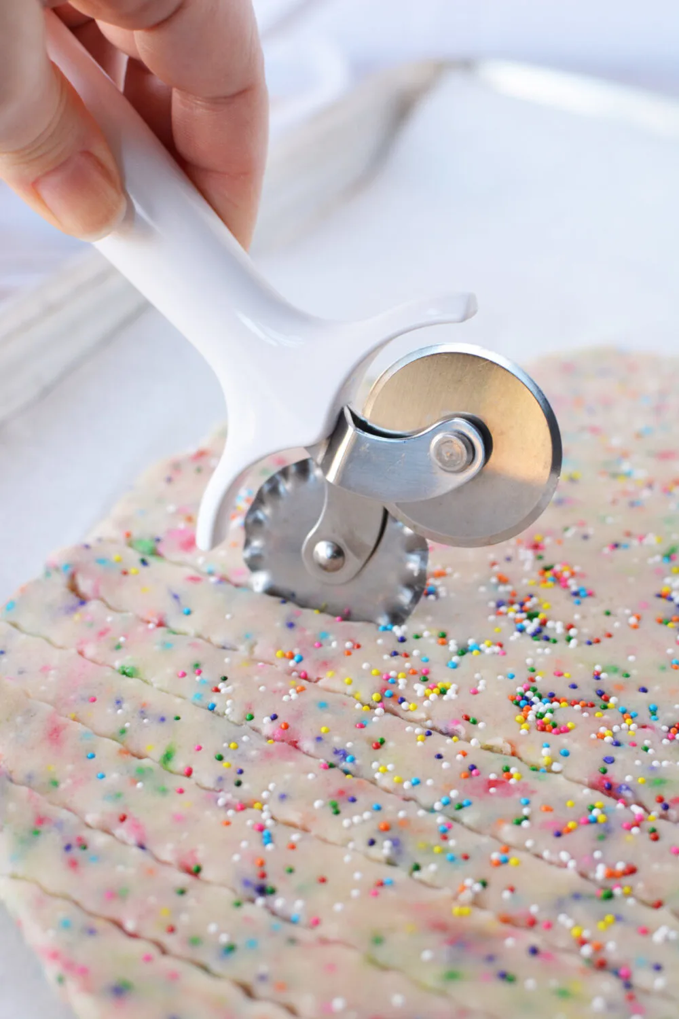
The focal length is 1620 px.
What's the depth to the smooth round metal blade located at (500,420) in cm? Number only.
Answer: 32.3
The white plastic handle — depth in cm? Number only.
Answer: 32.8
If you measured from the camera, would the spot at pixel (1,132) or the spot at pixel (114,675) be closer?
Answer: spot at pixel (1,132)
